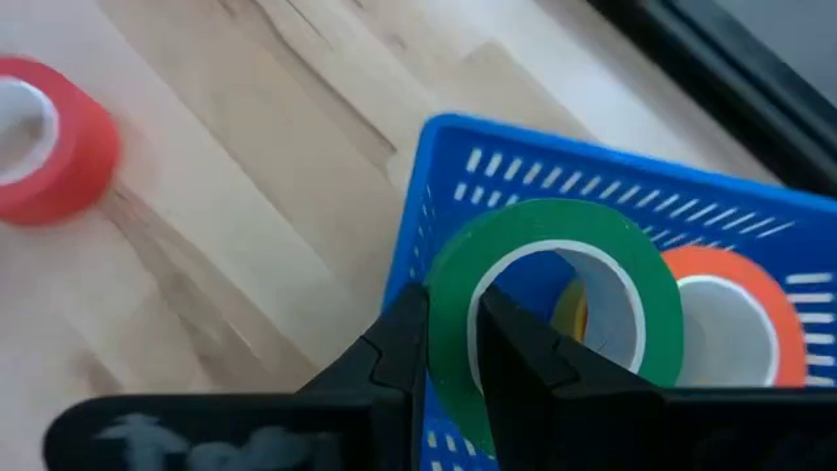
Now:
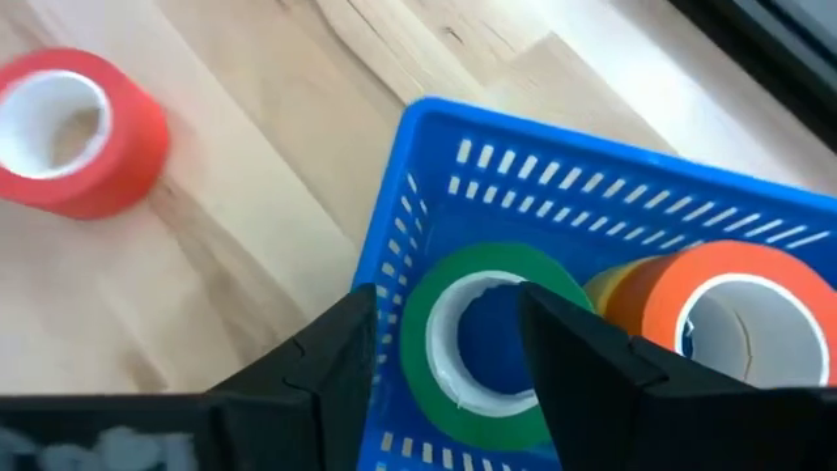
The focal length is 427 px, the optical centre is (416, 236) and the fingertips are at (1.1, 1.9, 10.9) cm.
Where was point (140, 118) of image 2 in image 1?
[88, 125]
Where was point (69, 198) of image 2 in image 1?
[14, 204]
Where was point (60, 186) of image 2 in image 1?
[5, 193]
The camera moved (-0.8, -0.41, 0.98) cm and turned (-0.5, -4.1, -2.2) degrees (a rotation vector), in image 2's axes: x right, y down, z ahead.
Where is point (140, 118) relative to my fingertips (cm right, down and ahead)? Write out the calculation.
Match in image 1: (88, 125)
Lens distortion: small
With the camera's turn undone = (88, 125) rotated by (0.5, 4.1, 2.2) degrees = (138, 115)
Shift in y = 115 - 118 = -3 px, too small to triangulate
Depth ~ 16.0 cm
Right of the camera ~ -10.5 cm
Down from the camera ~ -4.5 cm
Offset = (right, down, depth) - fingertips = (-10.5, -4.5, 16.0) - (1.1, 1.9, 10.9) = (-11.6, -6.4, 5.1) cm
Would closing now pinch that exact spot? no
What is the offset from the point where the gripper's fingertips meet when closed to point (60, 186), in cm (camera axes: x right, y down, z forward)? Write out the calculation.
Match in image 1: (5, 193)
Lens distortion: small
With the camera's turn undone = (5, 193) rotated by (0.5, 4.1, 2.2) degrees = (62, 178)
Shift in y = 178 - 186 = -8 px, too small to triangulate
Depth ~ 15.0 cm
Right of the camera ~ -12.7 cm
Down from the camera ~ -1.8 cm
Offset = (right, down, depth) - fingertips = (-12.7, -1.8, 15.0) - (1.1, 1.9, 10.9) = (-13.8, -3.7, 4.1) cm
Would closing now pinch that exact spot? no
